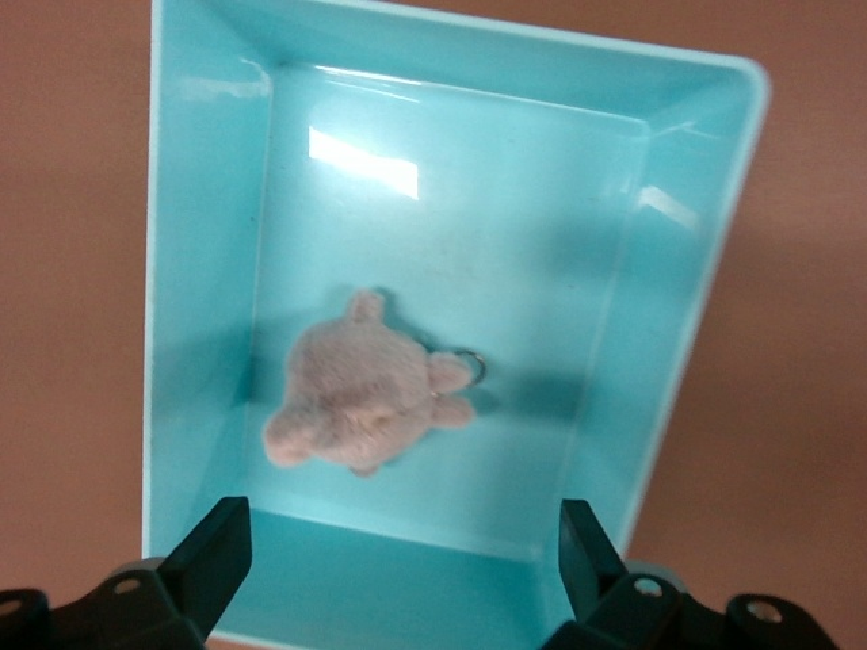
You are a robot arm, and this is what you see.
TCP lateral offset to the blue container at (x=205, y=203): Left by 107 mm.
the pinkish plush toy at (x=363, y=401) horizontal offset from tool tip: Left by 29 mm.
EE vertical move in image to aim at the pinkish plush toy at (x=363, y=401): Up.
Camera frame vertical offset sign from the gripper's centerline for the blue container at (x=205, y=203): Up.
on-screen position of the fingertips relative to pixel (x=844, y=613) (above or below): Above.
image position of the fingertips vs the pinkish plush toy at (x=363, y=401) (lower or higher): Lower.
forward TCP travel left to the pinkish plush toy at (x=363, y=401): 118 mm.
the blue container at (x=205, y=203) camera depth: 263 mm.
